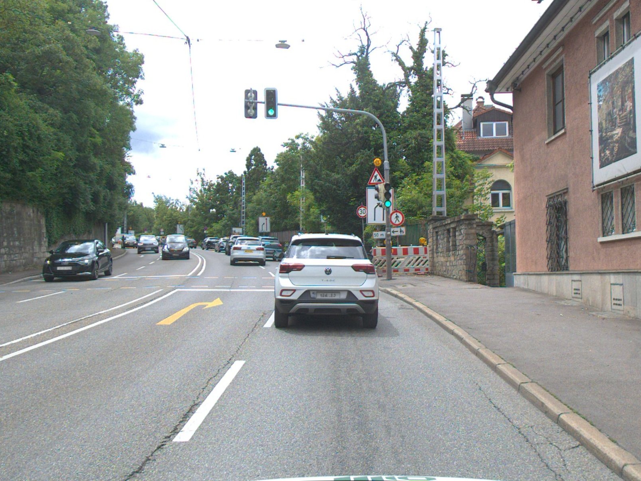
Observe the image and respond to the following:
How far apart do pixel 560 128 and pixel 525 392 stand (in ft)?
33.2

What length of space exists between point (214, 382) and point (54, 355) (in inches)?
113

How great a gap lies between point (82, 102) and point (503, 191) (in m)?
24.6

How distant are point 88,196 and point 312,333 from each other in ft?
95.4

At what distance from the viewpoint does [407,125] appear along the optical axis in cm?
3506

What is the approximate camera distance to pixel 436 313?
500 inches

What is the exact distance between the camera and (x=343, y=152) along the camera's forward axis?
36.7 m

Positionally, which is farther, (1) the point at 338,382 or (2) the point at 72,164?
(2) the point at 72,164

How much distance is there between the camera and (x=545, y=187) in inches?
608

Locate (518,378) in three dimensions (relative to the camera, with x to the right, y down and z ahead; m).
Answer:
(2.13, 1.41, 6.88)

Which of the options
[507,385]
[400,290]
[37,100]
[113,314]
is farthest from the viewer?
[37,100]

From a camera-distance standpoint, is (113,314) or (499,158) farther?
(499,158)

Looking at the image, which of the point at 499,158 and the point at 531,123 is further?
the point at 499,158

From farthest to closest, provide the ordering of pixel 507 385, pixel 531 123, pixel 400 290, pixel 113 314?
pixel 400 290
pixel 531 123
pixel 113 314
pixel 507 385

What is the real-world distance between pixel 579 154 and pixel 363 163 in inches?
808

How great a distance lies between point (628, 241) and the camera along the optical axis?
11.0 metres

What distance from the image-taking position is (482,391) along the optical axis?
6869 mm

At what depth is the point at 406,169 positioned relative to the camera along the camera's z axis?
113ft

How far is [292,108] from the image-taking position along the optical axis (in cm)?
2262

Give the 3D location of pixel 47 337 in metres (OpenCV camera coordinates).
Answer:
(-4.31, 1.46, 10.47)

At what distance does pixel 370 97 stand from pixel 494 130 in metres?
10.2

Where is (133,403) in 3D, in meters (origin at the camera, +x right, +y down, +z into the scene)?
(-1.81, 1.50, 6.37)

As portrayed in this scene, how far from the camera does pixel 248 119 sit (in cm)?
2287
